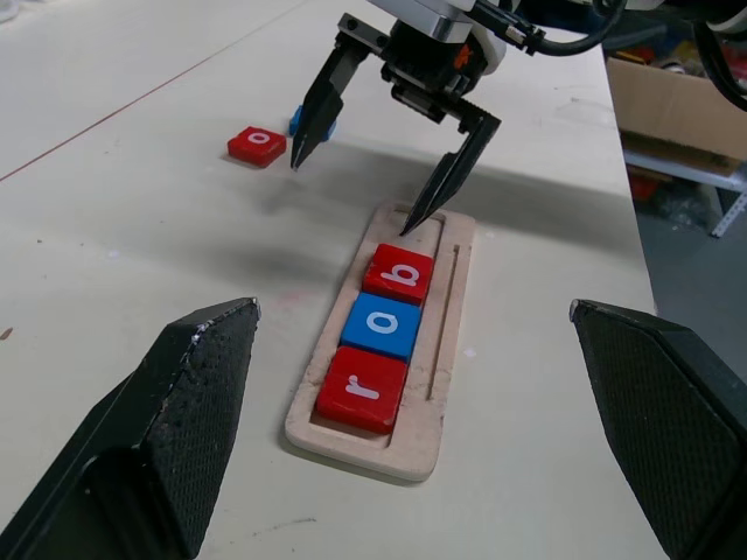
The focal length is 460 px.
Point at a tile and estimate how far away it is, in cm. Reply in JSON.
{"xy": [364, 382], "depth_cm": 18.9}
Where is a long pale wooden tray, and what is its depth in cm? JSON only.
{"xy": [405, 454], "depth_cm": 17.4}
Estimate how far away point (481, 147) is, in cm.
23.9
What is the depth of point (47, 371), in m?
0.194
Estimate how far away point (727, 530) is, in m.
0.061
